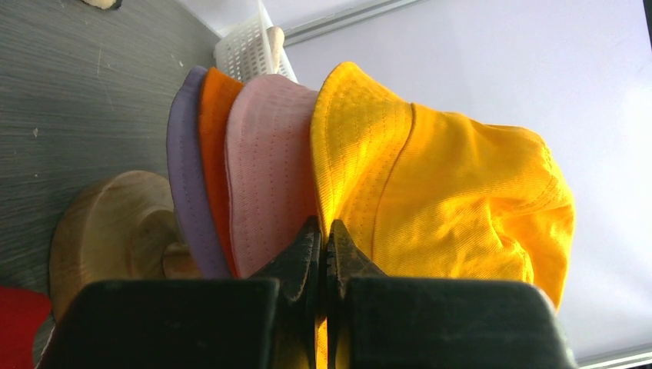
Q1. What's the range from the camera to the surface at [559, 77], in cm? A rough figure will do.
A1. Its depth is about 79 cm.

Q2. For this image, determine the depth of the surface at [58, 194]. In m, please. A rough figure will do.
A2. 0.20 m from the camera.

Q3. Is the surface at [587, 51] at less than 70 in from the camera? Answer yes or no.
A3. Yes

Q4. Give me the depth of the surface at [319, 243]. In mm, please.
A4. Depth: 109 mm.

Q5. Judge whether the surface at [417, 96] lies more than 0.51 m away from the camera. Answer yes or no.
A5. Yes

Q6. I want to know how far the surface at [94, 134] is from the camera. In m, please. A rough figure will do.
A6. Somewhere near 0.24 m.

